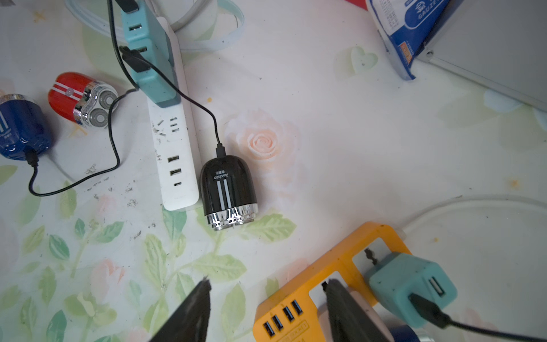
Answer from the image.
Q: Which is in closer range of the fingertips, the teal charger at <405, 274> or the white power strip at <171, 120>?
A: The teal charger
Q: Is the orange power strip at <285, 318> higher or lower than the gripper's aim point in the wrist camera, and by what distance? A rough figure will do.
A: 97 mm down
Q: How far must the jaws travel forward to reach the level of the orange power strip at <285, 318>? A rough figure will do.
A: 41 mm
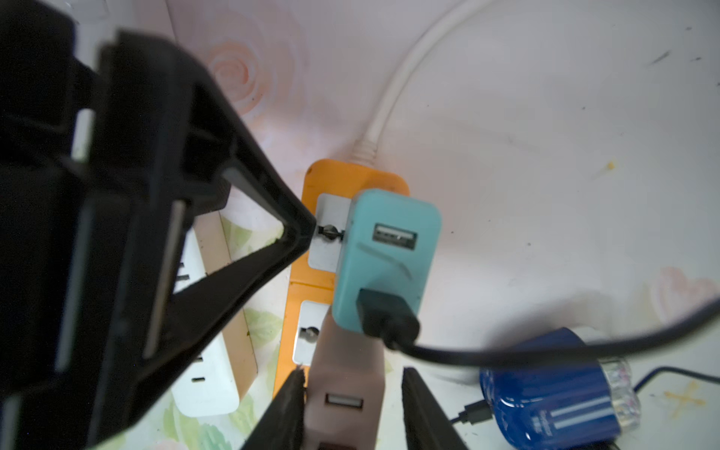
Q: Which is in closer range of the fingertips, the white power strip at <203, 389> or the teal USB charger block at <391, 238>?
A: The teal USB charger block
